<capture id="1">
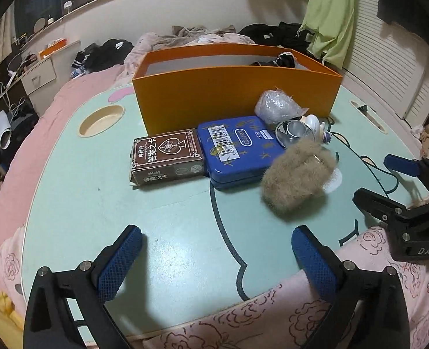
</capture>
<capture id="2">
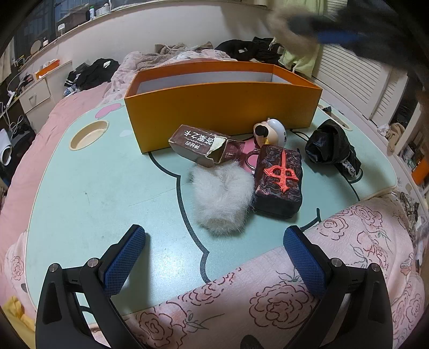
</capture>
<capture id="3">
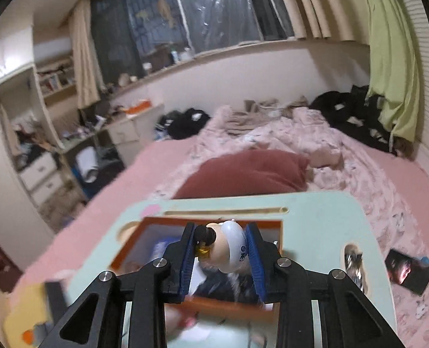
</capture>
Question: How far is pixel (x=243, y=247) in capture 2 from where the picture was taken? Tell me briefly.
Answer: About 11.1 centimeters.

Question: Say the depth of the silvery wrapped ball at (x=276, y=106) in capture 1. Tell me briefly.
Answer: Around 13.4 centimeters.

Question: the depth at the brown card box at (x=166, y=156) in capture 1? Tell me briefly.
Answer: 13.0 centimeters from the camera.

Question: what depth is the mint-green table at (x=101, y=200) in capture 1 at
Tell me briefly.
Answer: Maybe 12.8 centimeters.

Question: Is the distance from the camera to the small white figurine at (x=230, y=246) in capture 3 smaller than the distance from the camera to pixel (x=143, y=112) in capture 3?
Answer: Yes.

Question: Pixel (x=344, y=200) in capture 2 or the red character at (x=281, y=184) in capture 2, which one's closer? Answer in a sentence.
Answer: The red character at (x=281, y=184) in capture 2 is the nearer one.

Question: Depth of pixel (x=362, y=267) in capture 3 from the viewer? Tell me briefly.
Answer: 17.8 centimeters from the camera.

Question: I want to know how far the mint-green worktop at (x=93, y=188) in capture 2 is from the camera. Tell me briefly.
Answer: Depth: 13.8 centimeters.

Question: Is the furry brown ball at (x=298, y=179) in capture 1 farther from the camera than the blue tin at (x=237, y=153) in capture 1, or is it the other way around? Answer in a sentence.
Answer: The more distant is the blue tin.

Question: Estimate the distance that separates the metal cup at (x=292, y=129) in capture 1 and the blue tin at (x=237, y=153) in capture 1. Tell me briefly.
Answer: Around 5.1 centimeters, point to point.

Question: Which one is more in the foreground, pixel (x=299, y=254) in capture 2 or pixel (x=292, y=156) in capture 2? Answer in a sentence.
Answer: I'd say pixel (x=299, y=254) in capture 2.

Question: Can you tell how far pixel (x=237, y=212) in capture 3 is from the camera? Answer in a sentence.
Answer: Pixel (x=237, y=212) in capture 3 sits about 36.4 centimeters away.

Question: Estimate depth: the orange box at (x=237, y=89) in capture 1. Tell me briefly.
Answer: Estimated at 15.1 centimeters.

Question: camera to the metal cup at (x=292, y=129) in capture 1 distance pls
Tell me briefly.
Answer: Approximately 13.2 centimeters.

